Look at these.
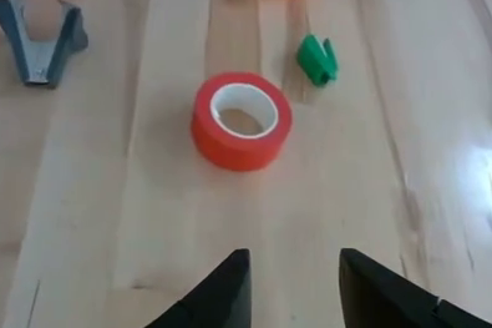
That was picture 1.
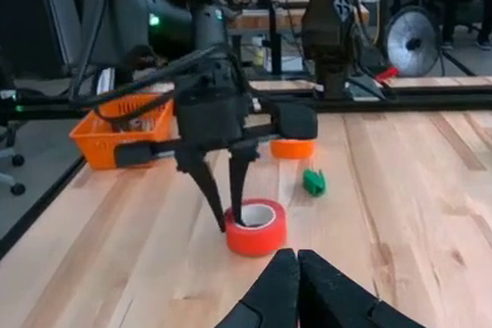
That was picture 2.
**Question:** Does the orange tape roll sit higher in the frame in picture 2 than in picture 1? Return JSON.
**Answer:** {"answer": "no"}

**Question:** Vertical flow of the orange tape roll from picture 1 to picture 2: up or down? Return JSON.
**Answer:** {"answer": "down"}

